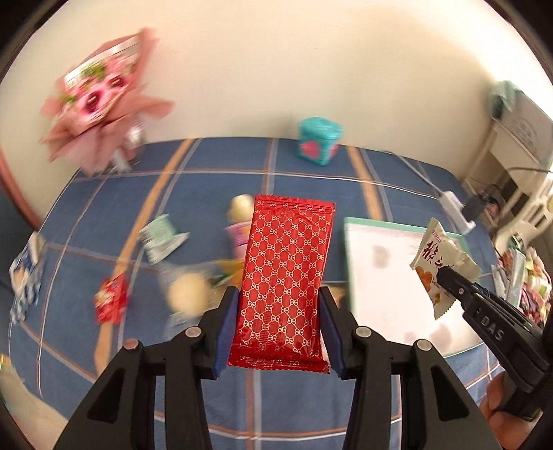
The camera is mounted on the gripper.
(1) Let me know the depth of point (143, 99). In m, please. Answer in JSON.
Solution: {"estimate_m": 0.305}
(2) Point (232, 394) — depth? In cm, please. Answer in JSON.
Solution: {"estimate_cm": 20.1}
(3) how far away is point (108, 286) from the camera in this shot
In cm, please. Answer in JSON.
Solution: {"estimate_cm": 22.0}
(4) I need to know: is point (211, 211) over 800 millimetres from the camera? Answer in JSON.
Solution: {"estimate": false}
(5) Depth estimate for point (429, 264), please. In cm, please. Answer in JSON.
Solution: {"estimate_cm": 17.1}
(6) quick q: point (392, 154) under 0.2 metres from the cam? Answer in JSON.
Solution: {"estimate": false}
